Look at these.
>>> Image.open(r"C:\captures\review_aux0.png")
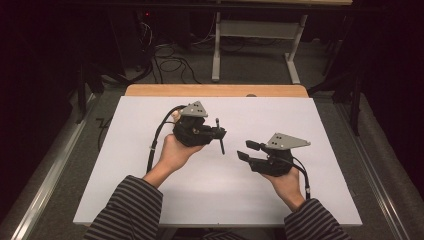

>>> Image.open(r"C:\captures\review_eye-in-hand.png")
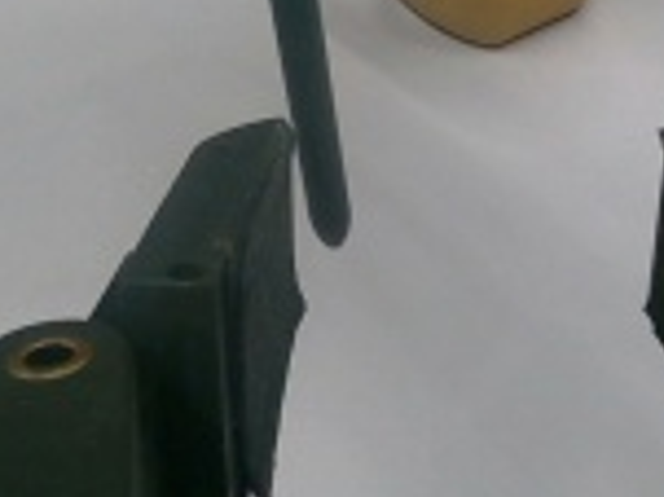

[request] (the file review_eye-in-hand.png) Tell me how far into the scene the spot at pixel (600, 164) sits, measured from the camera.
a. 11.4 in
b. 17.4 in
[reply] a
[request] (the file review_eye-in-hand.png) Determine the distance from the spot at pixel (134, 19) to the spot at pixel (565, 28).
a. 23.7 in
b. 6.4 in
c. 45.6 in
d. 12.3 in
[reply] b
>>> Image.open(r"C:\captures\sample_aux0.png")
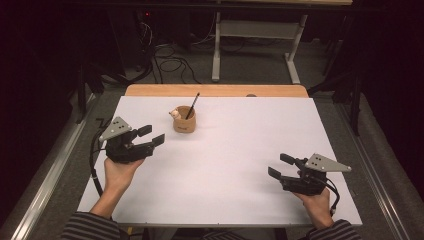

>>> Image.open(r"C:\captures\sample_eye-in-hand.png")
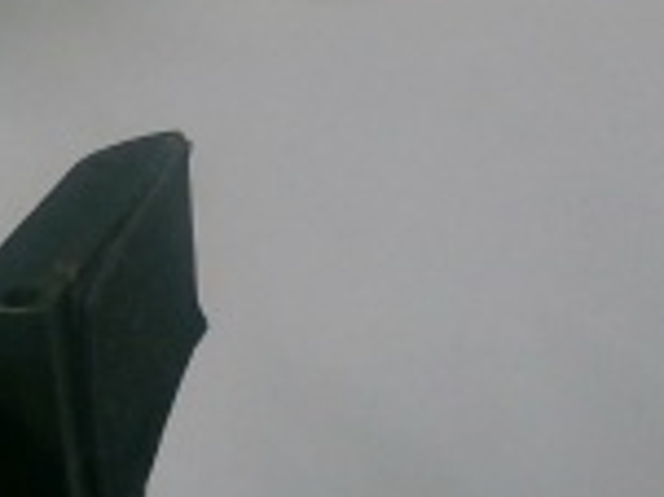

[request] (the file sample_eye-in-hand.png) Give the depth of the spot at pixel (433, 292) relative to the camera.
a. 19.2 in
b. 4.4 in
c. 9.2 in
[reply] c
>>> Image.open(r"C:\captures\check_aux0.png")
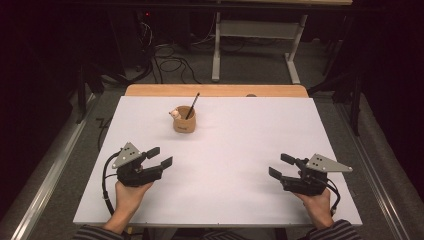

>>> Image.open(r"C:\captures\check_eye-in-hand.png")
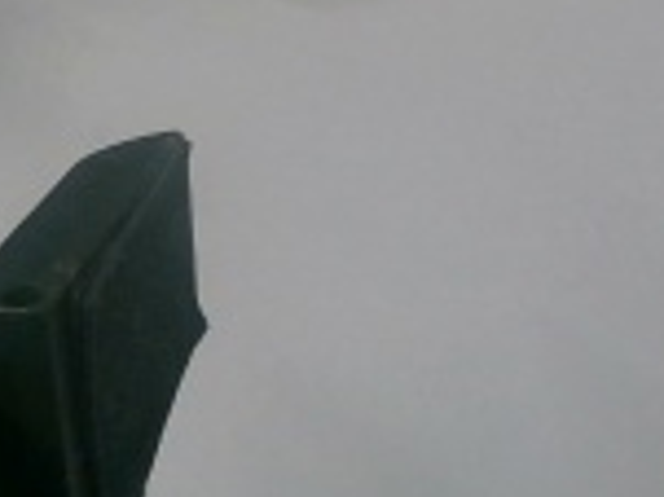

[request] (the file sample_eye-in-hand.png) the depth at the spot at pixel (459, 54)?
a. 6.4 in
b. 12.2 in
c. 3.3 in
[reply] b
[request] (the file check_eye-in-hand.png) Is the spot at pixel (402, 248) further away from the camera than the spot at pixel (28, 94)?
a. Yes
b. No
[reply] b
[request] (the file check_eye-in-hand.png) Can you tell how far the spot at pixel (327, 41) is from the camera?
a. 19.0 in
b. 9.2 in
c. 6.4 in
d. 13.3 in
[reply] d
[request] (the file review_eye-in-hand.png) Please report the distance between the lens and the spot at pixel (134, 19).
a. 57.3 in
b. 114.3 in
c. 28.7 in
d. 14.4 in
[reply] d
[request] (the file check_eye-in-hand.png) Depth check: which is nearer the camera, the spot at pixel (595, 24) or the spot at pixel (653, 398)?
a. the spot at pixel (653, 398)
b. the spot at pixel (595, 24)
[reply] a
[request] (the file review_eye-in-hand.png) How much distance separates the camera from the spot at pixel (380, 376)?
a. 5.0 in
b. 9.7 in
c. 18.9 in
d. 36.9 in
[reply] b
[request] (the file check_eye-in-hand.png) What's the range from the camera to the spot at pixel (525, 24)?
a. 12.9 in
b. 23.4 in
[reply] a
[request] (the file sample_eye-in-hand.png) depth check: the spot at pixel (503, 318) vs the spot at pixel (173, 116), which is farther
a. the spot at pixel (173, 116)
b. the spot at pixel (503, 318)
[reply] a
